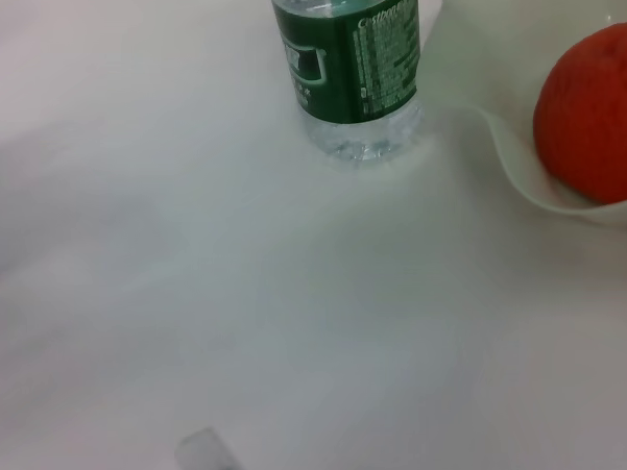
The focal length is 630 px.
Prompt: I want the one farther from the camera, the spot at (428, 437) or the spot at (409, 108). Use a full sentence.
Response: Ranking the spot at (428, 437) and the spot at (409, 108) by depth, the farther comes out as the spot at (409, 108).

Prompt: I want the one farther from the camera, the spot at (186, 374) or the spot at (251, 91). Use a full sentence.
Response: Ranking the spot at (186, 374) and the spot at (251, 91) by depth, the farther comes out as the spot at (251, 91).

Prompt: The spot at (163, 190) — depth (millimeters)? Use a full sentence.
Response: The camera is separated from the spot at (163, 190) by 314 millimetres.

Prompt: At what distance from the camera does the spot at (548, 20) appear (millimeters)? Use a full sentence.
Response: The range from the camera to the spot at (548, 20) is 312 millimetres.

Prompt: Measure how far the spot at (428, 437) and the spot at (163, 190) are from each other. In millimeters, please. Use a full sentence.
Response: The actual distance between the spot at (428, 437) and the spot at (163, 190) is close to 177 millimetres.

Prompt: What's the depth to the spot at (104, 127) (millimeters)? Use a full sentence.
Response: The z-distance from the camera to the spot at (104, 127) is 357 millimetres.

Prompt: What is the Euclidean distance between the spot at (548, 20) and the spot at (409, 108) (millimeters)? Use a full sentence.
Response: The distance from the spot at (548, 20) to the spot at (409, 108) is 92 millimetres.

